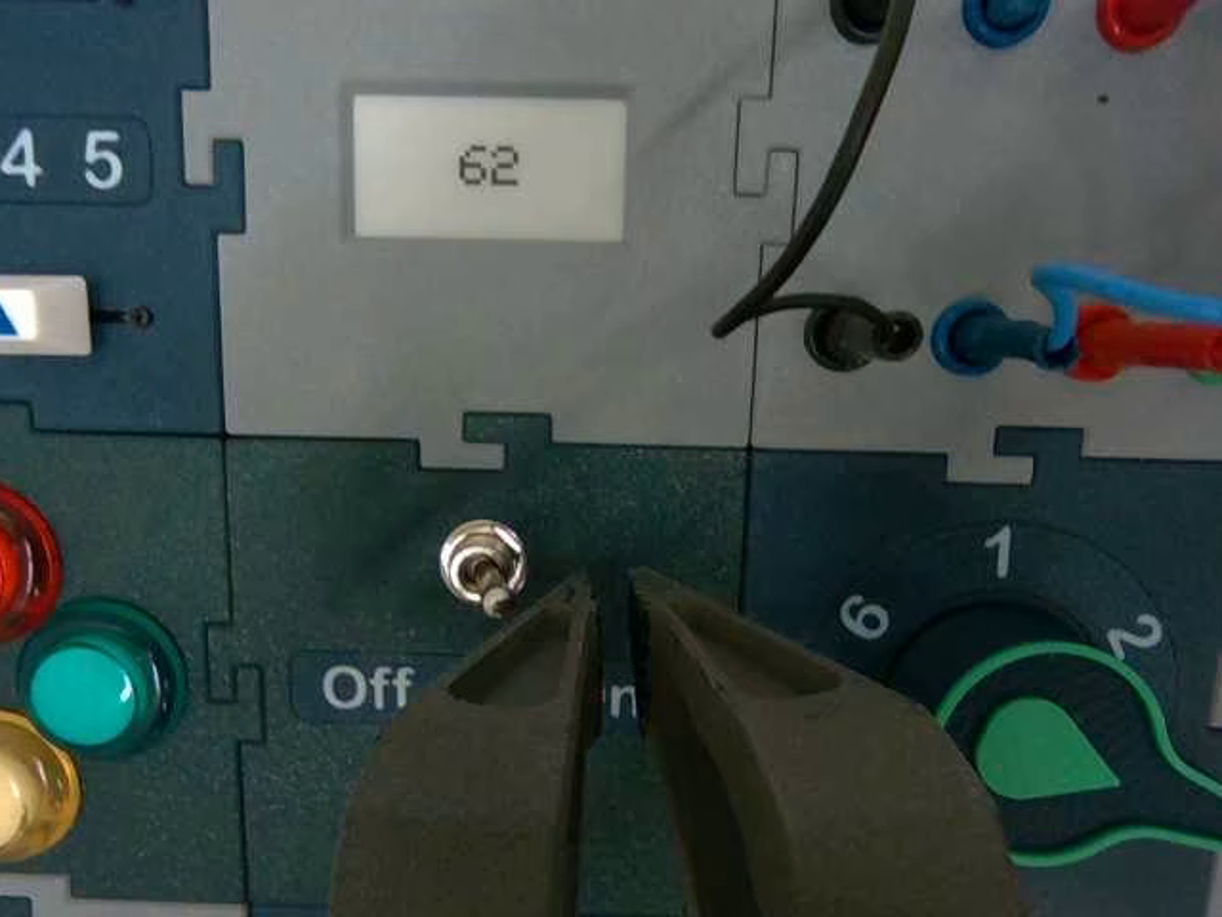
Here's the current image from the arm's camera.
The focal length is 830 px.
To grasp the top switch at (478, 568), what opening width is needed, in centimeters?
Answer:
Around 1.7cm
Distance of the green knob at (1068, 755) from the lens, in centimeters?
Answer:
Around 14.1cm
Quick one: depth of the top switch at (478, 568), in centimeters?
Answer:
Around 15.9cm
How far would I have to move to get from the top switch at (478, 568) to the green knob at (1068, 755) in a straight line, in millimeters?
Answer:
Around 109mm
